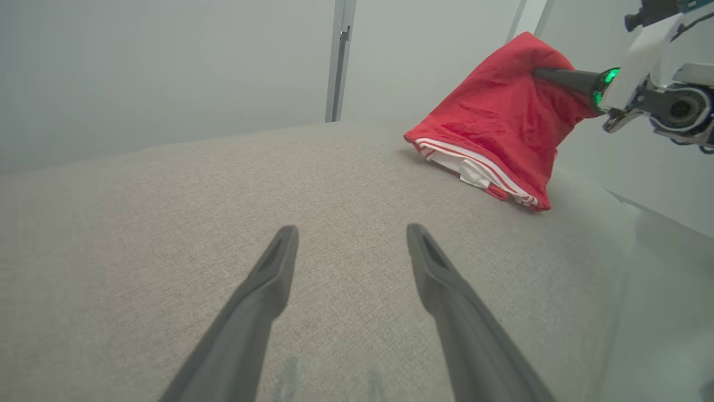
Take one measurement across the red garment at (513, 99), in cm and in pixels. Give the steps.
Real span ≈ 15.7 cm
Opposite edges: (484, 156), (543, 41)
Apparent span = √((543 - 484)² + (156 - 41)²) = 129 px
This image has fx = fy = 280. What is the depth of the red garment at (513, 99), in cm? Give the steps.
Depth = focal length × real span / apparent span = 280 × 15.7 / 129 = 34.1 cm
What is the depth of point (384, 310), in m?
0.186
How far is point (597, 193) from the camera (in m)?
0.439
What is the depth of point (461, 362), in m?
0.061
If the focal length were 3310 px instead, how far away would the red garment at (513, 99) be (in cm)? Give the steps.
Depth = focal length × real span / apparent span = 3310 × 15.7 / 129 = 402.8 cm
